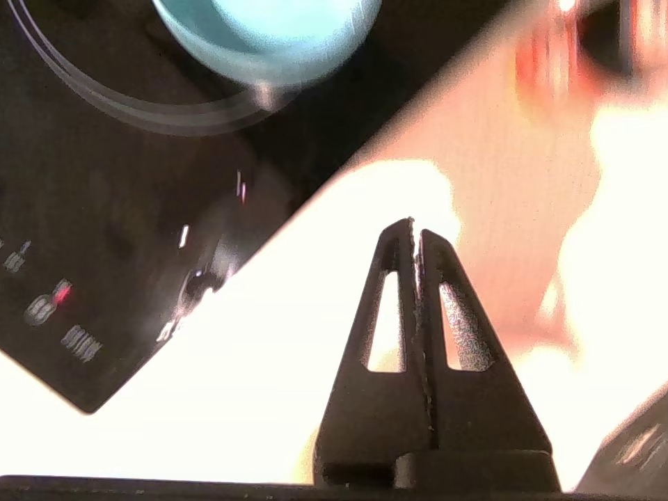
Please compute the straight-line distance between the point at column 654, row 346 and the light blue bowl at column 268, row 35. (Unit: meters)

Straight line: 0.353 meters.

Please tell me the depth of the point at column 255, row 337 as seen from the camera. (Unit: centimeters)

Roughly 32.3 centimeters from the viewpoint.

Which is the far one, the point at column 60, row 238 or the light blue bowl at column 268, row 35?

The point at column 60, row 238.

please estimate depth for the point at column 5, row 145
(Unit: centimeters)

Approximately 29.9 centimeters.

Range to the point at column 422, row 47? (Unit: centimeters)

It's roughly 28.9 centimeters from the lens.

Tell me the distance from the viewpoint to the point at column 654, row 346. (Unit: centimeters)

32.9 centimeters or so.

